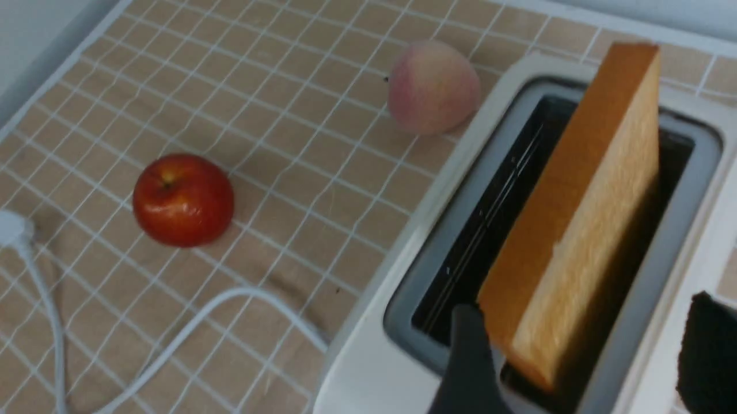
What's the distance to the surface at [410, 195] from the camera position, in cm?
44.9 cm.
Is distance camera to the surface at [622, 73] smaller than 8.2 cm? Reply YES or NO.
NO.
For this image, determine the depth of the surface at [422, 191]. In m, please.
0.448 m.
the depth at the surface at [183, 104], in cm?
59.0 cm.
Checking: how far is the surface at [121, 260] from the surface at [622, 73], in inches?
18.7 in.
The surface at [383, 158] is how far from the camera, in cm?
47.7 cm.
